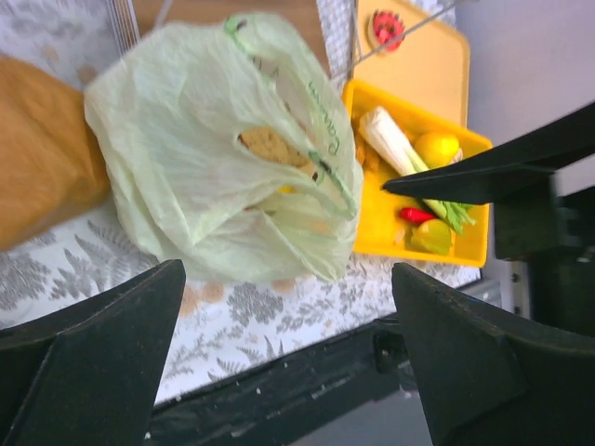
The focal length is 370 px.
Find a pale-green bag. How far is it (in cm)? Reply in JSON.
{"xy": [168, 111], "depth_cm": 29.0}
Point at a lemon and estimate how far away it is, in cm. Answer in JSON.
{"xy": [437, 149], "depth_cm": 61.4}
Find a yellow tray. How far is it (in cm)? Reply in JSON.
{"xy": [378, 227], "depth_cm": 62.0}
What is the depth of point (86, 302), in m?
0.097
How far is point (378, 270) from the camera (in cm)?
62.5
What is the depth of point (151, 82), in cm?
27.5
